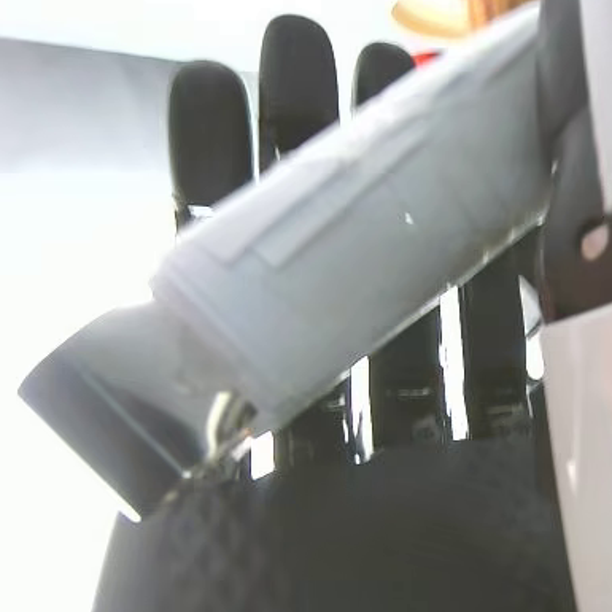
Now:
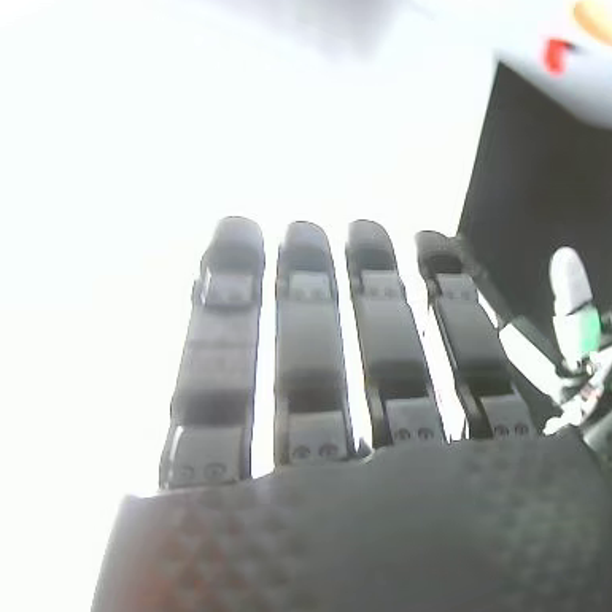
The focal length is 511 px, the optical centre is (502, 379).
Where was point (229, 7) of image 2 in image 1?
[66, 145]
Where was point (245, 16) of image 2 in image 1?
[87, 148]
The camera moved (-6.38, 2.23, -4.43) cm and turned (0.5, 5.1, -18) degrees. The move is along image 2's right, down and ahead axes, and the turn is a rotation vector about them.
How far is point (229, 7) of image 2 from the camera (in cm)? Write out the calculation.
Same point in image 1: (66, 145)
Lens distortion: too large to triangulate
Depth: about 34.2 cm
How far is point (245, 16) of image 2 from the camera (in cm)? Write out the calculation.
Same point in image 1: (87, 148)
Lens distortion: too large to triangulate
Depth: about 35.2 cm
